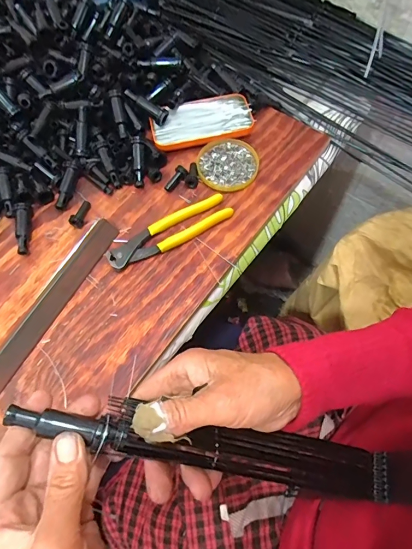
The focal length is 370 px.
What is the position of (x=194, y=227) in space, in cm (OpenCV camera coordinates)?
(-1.5, -6.0, 47.0)

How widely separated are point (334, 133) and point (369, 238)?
0.220 meters

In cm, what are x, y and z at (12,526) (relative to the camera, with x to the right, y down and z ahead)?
(-11.3, 14.7, 21.5)

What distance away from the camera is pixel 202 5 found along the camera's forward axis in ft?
2.088

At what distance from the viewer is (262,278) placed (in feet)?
4.010

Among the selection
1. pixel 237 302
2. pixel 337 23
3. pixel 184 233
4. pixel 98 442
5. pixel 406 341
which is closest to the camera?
pixel 98 442

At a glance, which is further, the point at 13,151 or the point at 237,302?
the point at 237,302

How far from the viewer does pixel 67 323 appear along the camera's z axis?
0.427m

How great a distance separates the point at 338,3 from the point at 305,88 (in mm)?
164

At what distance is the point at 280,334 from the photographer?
1.881ft

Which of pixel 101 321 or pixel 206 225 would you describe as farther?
pixel 206 225

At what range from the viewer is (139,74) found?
1.805ft

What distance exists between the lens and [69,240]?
480 millimetres

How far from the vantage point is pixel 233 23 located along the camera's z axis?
0.620m

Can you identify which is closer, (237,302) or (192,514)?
(192,514)

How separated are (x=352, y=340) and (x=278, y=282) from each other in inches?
37.06

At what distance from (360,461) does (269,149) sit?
0.402 metres

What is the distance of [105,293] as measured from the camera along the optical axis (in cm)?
44.2

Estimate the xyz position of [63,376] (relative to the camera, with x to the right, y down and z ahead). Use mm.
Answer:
(-156, 111, 402)

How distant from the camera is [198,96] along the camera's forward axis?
55.1 centimetres

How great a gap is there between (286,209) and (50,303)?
33.4cm

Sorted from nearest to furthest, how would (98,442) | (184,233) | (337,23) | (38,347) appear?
1. (98,442)
2. (38,347)
3. (184,233)
4. (337,23)

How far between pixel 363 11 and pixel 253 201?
1.292 ft
